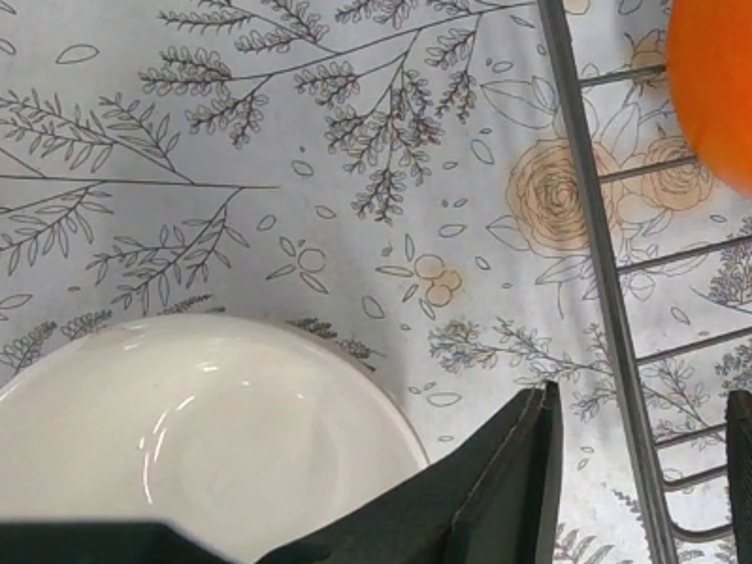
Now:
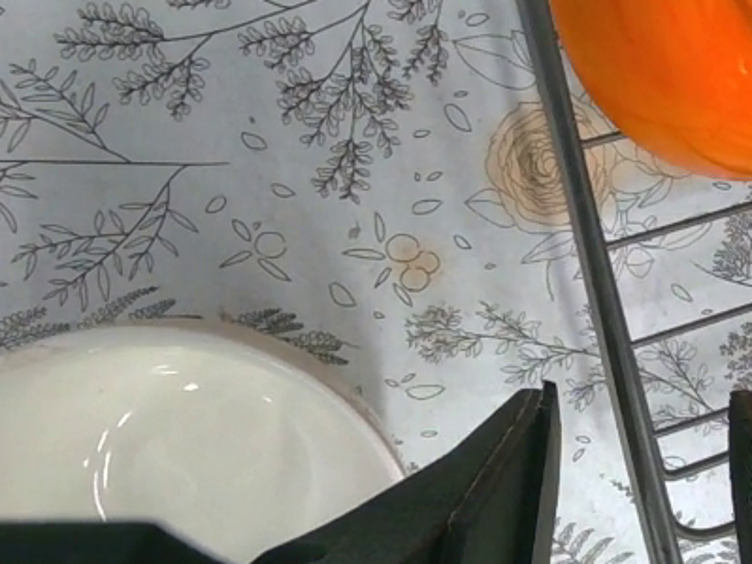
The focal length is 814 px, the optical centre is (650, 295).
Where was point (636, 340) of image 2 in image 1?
[639, 358]
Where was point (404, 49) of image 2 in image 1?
[437, 91]
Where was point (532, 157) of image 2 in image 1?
[547, 188]
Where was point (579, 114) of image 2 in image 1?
[596, 152]
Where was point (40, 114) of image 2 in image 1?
[121, 140]
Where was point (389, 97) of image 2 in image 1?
[422, 132]
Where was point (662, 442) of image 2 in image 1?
[661, 454]
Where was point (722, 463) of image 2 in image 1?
[717, 476]
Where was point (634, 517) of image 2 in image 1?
[634, 527]
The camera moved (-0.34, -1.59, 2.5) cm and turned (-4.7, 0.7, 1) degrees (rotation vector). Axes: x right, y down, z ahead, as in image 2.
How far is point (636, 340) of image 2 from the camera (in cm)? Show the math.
In image 1: (639, 358)
Lens distortion: small
With the camera's turn undone = (639, 358) rotated by (4.7, -0.7, -1) degrees = (630, 291)
Shift in y = 291 − 340 = -49 px
Pixels from centre = 291 − 295 = -4 px
Depth = (focal length × move down − pixels from centre × move ahead) / shift = (814 × (-1.59) − (-4) × 2.5) / (-49) = (-1294.26 − (-10)) / (-49) = -1284.26 / (-49) = 26.2 cm
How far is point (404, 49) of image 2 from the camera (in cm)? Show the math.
In image 1: (437, 91)
Lens distortion: small
With the camera's turn undone = (437, 91) rotated by (4.7, -0.7, -1) degrees = (417, 22)
Shift in y = 22 − 49 = -27 px
Pixels from centre = 22 − 295 = -273 px
Depth = (focal length × move down − pixels from centre × move ahead) / shift = (814 × (-1.59) − (-273) × 2.5) / (-27) = (-1294.26 − (-682.5)) / (-27) = -611.76 / (-27) = 22.7 cm
